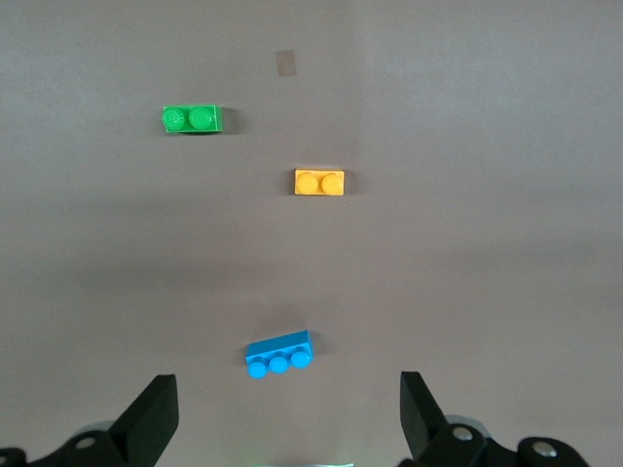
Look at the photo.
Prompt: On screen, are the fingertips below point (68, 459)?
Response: no

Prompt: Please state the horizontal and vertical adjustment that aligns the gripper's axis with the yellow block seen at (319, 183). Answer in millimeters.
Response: right by 16 / up by 104

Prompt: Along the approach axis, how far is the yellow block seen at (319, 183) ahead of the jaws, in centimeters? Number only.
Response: 34.7

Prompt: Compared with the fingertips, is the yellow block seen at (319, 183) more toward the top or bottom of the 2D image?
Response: top

